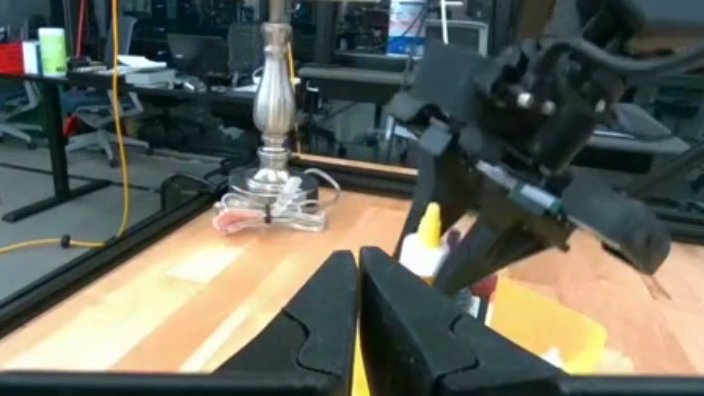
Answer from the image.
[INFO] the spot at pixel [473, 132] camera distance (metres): 0.27
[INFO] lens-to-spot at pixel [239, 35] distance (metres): 2.15
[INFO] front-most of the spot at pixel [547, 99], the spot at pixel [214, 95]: spot at pixel [547, 99]
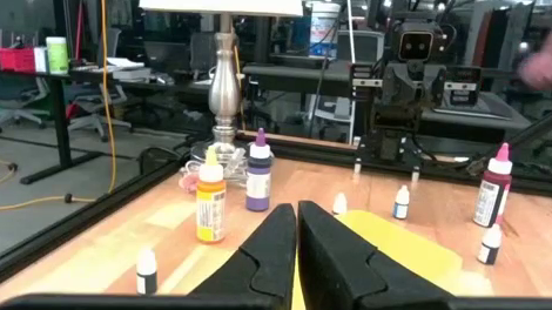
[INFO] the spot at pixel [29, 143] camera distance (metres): 2.80
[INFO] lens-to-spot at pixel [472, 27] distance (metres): 2.55
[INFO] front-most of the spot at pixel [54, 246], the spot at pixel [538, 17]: spot at pixel [54, 246]
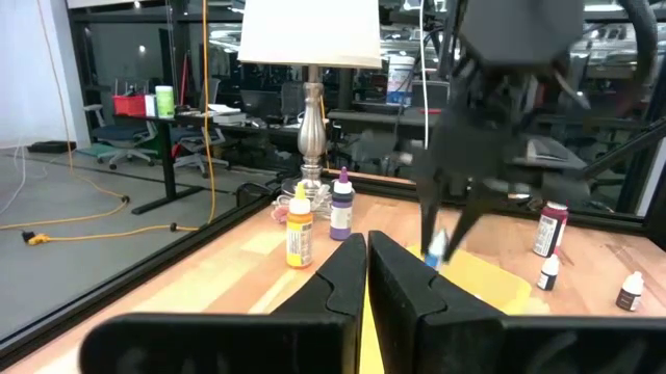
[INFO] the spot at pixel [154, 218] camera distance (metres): 2.17
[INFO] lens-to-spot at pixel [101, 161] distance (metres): 3.12
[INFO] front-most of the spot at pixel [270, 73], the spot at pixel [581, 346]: spot at pixel [581, 346]
